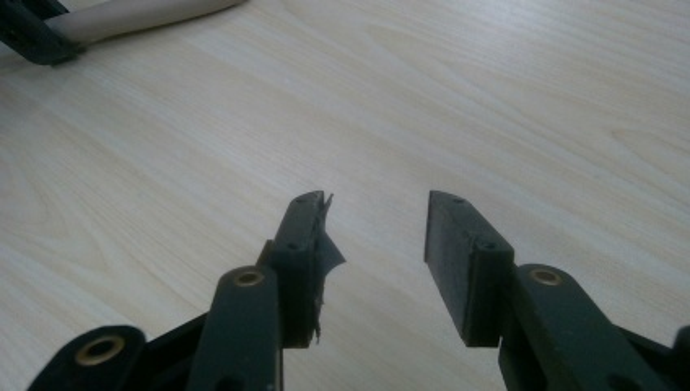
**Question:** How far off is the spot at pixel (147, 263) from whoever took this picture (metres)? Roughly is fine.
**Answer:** Depth: 0.17 m.

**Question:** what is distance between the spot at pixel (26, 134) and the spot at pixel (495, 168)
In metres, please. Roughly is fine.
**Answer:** Best guess: 0.26 m.

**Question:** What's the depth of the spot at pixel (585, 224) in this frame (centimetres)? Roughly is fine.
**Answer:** About 17 cm from the camera.

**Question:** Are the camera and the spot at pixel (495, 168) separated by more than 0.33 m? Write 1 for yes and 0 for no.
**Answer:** 0

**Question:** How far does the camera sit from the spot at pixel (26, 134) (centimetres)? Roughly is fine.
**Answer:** 20 cm, roughly.

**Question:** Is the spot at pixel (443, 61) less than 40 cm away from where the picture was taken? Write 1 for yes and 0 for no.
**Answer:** 1

